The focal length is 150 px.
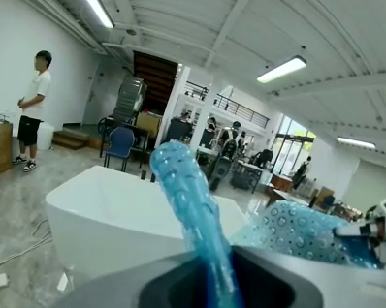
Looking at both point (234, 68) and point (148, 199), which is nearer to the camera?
point (148, 199)

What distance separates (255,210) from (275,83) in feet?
10.177

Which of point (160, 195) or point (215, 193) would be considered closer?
point (160, 195)

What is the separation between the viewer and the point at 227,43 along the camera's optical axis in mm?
2440

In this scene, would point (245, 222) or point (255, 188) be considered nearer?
point (245, 222)

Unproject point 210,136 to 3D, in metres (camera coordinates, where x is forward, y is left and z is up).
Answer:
(4.086, -0.494, 0.510)

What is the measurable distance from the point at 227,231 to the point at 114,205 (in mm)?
803

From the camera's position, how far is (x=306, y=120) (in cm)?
401.8

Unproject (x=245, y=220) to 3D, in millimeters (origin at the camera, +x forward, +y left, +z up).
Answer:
(1162, -465, -597)

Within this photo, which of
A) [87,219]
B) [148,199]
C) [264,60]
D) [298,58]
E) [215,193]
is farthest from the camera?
[215,193]

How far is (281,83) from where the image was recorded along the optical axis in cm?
289.3

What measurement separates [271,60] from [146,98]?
13.628 feet

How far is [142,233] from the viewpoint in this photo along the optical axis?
2.441ft

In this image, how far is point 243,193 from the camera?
149.69 inches

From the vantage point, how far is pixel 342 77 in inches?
59.99

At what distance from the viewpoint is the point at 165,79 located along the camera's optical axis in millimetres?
4479

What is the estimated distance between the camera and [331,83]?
1.761 meters

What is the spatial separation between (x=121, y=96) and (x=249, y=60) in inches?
125.47

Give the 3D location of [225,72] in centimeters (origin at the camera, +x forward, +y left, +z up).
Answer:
(361.0, -78.3, 218.9)

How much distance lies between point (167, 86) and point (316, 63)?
4.146 meters

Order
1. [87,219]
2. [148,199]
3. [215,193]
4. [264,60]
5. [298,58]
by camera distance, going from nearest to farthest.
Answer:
[87,219], [148,199], [298,58], [264,60], [215,193]

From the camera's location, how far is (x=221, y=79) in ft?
11.997

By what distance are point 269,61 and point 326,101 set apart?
5.509 ft
